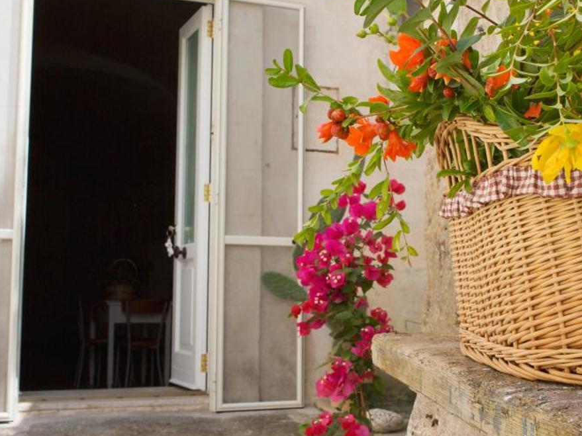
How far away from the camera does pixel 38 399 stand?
15.1 feet

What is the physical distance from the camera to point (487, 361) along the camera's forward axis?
100 cm

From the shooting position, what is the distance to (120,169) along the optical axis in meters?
10.2

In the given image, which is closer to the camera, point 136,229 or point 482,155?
point 482,155

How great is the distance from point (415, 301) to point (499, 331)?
13.2 ft

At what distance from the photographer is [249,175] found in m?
4.64

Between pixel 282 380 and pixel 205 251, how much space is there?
2.97ft

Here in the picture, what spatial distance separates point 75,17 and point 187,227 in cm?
358

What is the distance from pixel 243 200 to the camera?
182 inches

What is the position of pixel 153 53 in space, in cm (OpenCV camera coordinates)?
(-147, -179, 839)

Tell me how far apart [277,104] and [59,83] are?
5122 millimetres

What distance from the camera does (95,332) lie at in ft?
22.7

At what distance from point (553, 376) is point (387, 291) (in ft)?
13.2

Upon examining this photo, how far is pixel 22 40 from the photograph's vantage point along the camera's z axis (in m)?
4.34

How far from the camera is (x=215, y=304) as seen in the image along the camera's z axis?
14.8ft

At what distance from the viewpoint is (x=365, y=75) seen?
4.98 m

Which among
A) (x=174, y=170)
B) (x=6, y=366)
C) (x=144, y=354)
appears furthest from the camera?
(x=174, y=170)

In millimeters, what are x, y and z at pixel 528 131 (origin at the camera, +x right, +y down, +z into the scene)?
(270, -98, 853)

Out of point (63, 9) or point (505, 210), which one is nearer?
point (505, 210)

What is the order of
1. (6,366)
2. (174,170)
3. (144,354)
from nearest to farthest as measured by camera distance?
(6,366)
(144,354)
(174,170)

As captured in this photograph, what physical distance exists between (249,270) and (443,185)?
7.37ft

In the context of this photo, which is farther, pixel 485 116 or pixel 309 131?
pixel 309 131

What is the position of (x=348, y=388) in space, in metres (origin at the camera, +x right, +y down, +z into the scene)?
(0.18, 0.52, 2.31)
